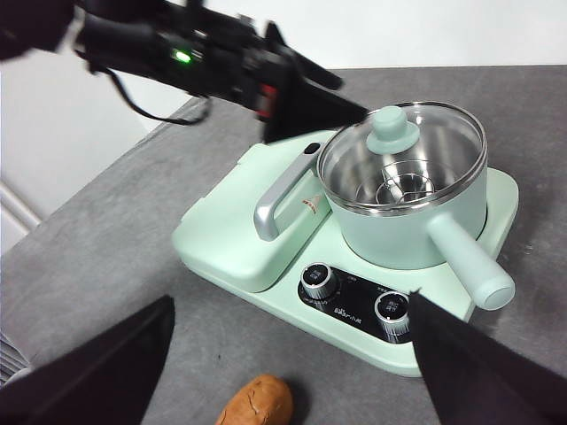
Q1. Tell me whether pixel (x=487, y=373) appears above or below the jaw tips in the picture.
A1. below

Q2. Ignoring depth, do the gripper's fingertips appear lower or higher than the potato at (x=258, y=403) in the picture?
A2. higher

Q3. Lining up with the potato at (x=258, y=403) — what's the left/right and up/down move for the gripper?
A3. 3.0cm to the left and 22.1cm down

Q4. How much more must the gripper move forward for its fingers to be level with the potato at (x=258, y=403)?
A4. around 17.1cm

